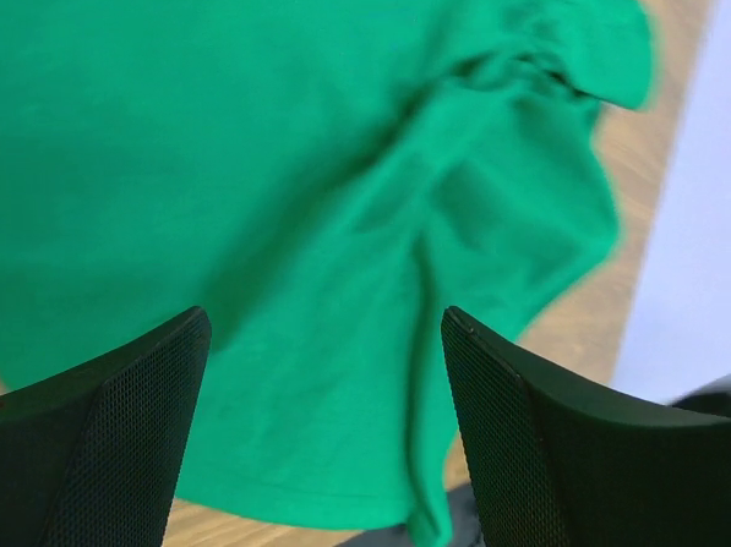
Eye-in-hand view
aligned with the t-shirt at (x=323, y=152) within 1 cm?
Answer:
no
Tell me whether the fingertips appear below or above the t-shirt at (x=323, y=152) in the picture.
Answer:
below
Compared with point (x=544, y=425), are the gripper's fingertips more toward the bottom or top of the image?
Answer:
top
